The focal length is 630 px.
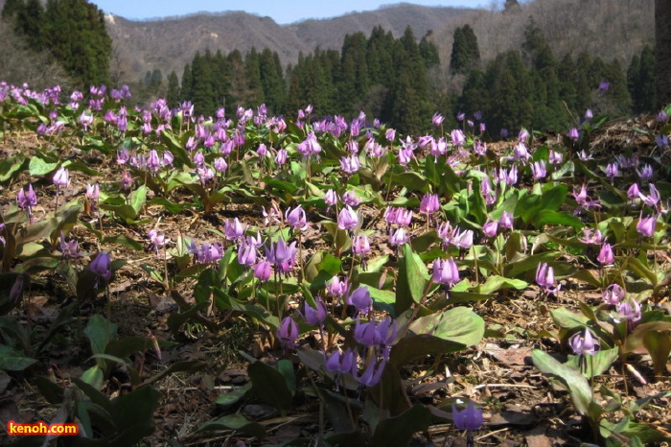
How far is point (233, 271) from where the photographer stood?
7.74ft

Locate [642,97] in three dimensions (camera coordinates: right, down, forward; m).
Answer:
(21.44, -8.80, 43.94)

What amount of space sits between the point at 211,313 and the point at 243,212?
4.57 feet

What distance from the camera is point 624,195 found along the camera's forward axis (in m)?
3.39

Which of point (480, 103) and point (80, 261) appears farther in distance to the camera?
point (480, 103)

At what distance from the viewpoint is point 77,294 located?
2.25 meters

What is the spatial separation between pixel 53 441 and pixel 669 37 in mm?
5551

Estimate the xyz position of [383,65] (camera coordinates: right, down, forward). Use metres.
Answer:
(4.65, -15.15, 60.47)

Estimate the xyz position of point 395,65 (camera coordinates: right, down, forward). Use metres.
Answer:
(5.78, -15.20, 60.69)

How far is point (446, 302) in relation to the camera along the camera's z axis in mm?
1974

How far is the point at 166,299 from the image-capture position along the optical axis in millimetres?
2441

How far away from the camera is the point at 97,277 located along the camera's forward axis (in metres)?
2.10

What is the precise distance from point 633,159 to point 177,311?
9.26 ft

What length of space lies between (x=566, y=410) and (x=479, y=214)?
1450 mm

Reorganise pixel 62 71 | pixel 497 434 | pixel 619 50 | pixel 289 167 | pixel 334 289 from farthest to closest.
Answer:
pixel 619 50 → pixel 62 71 → pixel 289 167 → pixel 334 289 → pixel 497 434

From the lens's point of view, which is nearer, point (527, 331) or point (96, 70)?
point (527, 331)

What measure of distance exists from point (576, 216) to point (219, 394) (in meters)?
2.07

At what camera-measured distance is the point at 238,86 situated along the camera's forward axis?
5462cm

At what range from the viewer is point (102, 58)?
28891 mm

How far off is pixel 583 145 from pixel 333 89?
169 ft

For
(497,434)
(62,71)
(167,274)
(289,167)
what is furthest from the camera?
(62,71)

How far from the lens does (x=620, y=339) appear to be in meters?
1.90

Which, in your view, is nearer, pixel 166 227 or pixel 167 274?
pixel 167 274
